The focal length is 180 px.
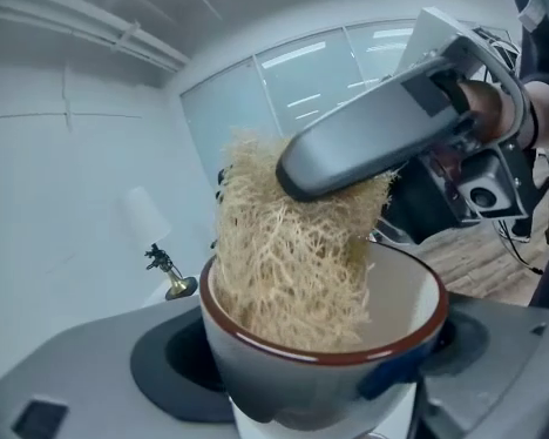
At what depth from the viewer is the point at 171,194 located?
80.67 inches

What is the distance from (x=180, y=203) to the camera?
2144mm

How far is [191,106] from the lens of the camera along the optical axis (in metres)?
2.051

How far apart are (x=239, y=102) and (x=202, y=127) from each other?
59.5 centimetres

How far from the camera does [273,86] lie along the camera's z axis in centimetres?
175.2

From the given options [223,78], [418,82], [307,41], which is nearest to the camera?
[418,82]

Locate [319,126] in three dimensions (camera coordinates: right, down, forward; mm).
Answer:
(19, -41, 69)

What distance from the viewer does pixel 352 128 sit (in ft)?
0.208

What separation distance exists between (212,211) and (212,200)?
228mm

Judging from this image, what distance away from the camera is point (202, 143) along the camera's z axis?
221.3cm

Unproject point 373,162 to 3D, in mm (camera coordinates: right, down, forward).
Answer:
(41, -24, 64)

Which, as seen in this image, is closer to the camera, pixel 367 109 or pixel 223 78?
pixel 367 109

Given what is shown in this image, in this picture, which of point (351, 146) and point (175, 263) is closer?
point (351, 146)

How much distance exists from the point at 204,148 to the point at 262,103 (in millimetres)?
943

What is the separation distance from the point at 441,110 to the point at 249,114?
7.504ft

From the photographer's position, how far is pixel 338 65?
4.856 ft

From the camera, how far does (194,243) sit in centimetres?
223.5
